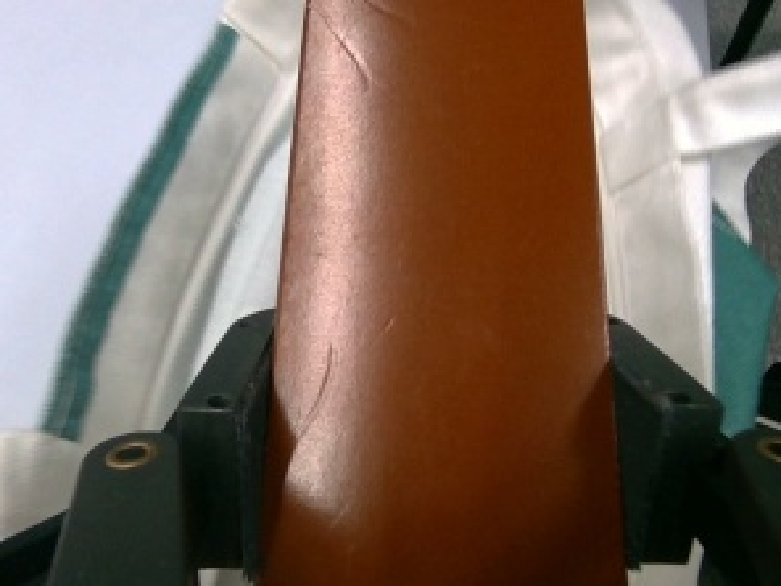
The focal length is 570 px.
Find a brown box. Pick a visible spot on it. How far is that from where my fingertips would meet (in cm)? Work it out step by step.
Where the fingertips would meet: at (413, 355), depth: about 11.4 cm
Brown box: at (444, 328), depth: about 8.3 cm
Forward = object depth - fingertip depth = 8.3 - 11.4 = -3.1 cm
Right of the fingertips: about 0.2 cm
Down from the fingertips: about -0.6 cm
Straight-line distance = sqrt(forward^2 + right^2 + down^2) = sqrt((-3.1)^2 + 0.2^2 + (-0.6)^2) = 3.2 cm
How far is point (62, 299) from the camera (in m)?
0.227
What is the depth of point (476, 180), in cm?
8.9
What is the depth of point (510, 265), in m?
0.085
